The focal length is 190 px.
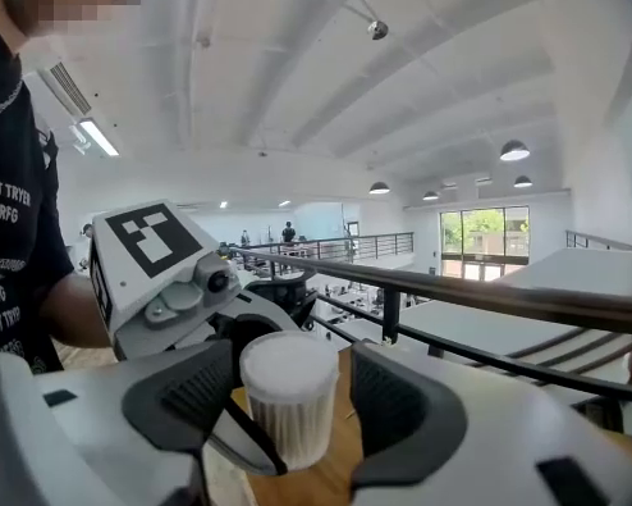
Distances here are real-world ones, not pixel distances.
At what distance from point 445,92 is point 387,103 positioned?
3.686 feet

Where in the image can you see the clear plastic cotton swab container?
(287, 418)

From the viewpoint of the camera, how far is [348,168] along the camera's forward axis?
5330mm

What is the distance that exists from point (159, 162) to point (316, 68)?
3.72 meters

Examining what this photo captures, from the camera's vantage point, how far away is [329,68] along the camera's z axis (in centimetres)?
225.7

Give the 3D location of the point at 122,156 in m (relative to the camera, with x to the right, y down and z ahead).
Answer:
(-4.203, -2.126, 2.742)

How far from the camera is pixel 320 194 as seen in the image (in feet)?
16.66

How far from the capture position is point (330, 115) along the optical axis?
339.6cm

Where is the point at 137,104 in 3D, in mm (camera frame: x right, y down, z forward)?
(-2625, -2267, 1732)

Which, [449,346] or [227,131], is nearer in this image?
[449,346]

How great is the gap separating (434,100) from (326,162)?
9.847ft

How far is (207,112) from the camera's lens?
2.64 meters

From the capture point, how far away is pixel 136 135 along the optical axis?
2.35 metres

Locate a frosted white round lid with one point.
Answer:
(287, 363)

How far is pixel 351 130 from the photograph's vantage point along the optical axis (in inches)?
159.69

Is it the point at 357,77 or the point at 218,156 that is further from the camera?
the point at 218,156

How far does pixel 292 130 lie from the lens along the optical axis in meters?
4.01

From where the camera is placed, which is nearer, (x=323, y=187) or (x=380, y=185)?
(x=380, y=185)

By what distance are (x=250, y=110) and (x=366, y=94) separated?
2.13 meters
